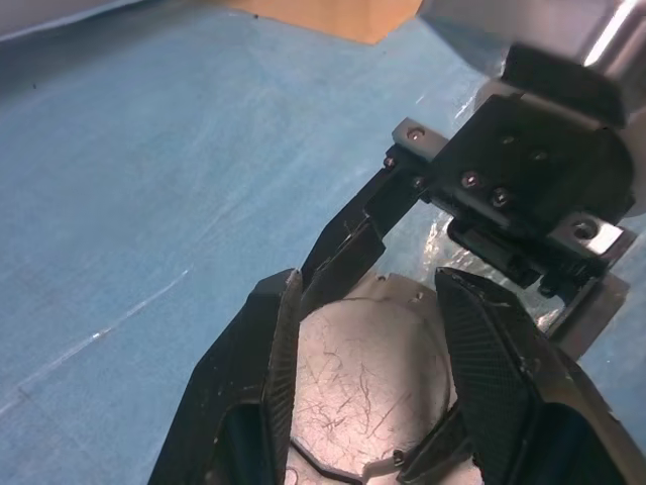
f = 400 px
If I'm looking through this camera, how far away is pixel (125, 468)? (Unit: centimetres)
Roughly 14.5 centimetres.
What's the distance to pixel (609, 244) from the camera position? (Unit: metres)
Roughly 0.099 metres.
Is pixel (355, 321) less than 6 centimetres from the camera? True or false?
False.
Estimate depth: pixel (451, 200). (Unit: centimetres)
Roughly 12.9 centimetres.
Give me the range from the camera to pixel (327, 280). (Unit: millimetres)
Roughly 131 millimetres.
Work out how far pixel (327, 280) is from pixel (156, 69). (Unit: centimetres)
Roughly 31.7 centimetres.
